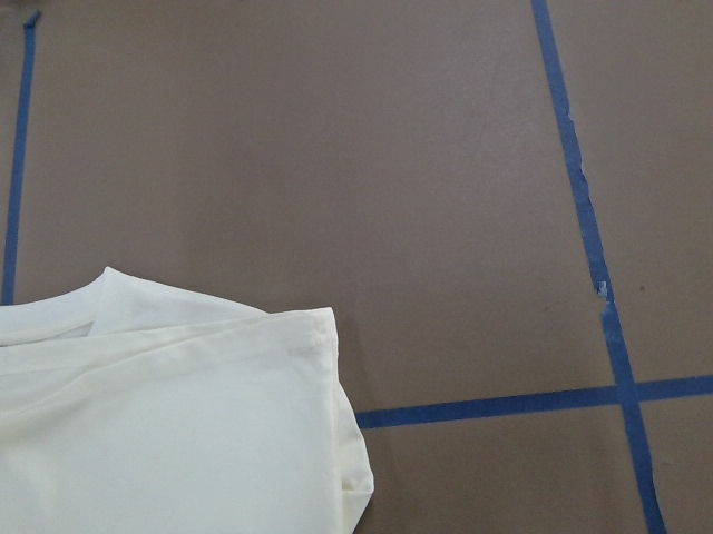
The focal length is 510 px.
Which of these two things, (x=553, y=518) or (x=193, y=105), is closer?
(x=553, y=518)

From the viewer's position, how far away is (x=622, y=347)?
29.0 centimetres

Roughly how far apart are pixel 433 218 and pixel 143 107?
0.24m

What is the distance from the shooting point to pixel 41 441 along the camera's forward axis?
1.092 feet

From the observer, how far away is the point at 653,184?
0.31m

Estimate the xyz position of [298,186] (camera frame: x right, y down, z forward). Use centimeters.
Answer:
(-4.1, -5.4, 35.1)

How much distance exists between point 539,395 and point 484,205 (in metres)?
0.12

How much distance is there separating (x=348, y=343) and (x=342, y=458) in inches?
2.64

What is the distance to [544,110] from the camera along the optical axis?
0.34 m

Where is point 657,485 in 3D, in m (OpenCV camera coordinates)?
(0.157, 0.116, 0.269)

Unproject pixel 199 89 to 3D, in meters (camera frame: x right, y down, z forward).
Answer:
(-0.118, -0.132, 0.386)

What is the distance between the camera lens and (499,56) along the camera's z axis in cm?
35.1

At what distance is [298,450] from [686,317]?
0.23 m

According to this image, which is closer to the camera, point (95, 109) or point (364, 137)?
point (364, 137)

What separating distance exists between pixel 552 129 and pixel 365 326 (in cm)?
17.4

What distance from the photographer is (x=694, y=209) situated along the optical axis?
30.2 cm

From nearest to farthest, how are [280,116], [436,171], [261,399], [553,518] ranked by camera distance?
[553,518] < [261,399] < [436,171] < [280,116]

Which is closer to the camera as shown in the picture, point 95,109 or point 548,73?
point 548,73

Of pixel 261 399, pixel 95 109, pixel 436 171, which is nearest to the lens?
pixel 261 399

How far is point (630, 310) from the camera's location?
294 millimetres

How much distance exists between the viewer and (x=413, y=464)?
0.962 ft

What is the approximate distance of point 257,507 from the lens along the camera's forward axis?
298mm

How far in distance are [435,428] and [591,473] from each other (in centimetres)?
8.5
